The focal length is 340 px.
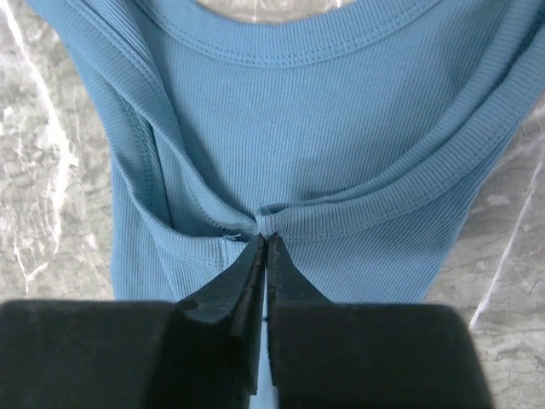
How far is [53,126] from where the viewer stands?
20.0 centimetres

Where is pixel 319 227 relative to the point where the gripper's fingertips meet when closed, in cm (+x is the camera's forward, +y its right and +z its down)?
(0.8, 2.4, -0.7)

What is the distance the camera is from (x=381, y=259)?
161mm

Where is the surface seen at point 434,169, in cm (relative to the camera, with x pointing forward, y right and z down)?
(14.2, 6.6, -1.4)

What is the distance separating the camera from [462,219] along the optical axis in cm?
15.0

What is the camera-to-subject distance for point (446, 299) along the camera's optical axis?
0.566 feet

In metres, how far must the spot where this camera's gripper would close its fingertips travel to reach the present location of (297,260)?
0.024

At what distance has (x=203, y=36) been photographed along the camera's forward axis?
0.526ft

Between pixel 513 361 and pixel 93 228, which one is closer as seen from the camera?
pixel 513 361

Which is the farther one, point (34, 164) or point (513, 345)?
point (34, 164)

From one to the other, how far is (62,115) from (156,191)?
77mm

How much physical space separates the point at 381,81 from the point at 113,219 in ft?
0.533

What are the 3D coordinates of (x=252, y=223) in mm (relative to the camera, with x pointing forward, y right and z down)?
(175, -14, 11)

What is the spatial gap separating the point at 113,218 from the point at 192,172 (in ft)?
0.207

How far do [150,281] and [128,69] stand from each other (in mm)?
119

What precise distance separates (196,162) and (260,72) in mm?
57

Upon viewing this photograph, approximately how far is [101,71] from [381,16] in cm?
12.6

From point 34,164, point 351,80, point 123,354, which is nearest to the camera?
point 123,354

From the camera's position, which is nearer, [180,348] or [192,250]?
[180,348]

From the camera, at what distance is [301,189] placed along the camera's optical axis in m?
0.168

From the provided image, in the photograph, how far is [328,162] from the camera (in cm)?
16.1

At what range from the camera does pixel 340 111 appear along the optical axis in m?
0.153

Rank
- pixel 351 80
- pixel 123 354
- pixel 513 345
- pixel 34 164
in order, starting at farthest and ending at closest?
pixel 34 164 > pixel 513 345 > pixel 351 80 > pixel 123 354

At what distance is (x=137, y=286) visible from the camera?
202 mm

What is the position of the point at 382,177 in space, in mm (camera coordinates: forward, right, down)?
(154, 48, -12)

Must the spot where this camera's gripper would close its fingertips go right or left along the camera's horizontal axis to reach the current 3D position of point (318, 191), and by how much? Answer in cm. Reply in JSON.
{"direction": "right", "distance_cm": 2.4}

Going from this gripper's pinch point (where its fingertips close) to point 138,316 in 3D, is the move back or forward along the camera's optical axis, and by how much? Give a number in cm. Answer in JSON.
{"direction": "back", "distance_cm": 11.6}
